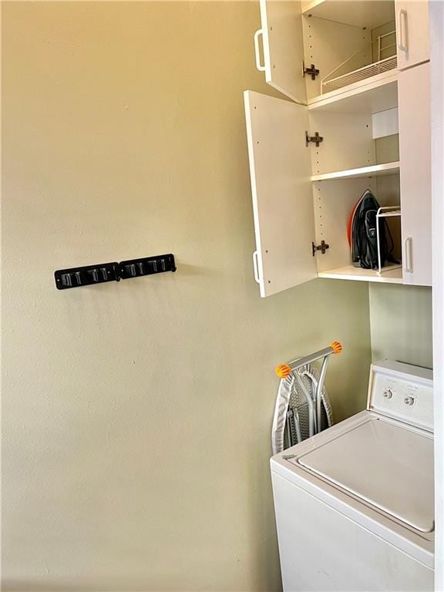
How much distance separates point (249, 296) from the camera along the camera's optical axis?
5.45ft

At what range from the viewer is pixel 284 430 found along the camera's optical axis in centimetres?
180

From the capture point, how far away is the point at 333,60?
1.65 metres

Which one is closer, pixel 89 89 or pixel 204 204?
pixel 89 89

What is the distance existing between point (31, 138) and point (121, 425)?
0.88 metres

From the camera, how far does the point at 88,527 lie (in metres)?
1.34

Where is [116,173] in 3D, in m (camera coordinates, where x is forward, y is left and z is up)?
(1.32, 0.32, 0.37)

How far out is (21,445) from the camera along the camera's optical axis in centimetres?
121

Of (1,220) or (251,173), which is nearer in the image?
(1,220)

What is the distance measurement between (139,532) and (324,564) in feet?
2.02

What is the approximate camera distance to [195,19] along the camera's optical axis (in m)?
1.43

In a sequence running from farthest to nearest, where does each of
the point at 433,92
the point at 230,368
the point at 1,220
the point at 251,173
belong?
the point at 230,368 → the point at 251,173 → the point at 1,220 → the point at 433,92

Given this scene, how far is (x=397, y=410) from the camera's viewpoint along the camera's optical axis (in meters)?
1.74

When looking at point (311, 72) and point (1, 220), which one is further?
point (311, 72)

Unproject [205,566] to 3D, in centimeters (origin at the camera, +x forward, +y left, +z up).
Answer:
(162, 6, -100)

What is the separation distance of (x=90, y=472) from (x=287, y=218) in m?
1.04

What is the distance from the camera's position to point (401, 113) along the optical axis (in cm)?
129

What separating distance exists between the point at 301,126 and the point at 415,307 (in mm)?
909

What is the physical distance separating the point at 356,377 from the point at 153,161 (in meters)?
1.39

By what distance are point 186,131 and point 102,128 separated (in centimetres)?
29

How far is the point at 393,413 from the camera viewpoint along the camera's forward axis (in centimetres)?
175

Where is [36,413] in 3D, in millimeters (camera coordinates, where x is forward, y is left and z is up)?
(1227, 521, -331)

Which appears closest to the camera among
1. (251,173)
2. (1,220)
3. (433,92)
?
(433,92)
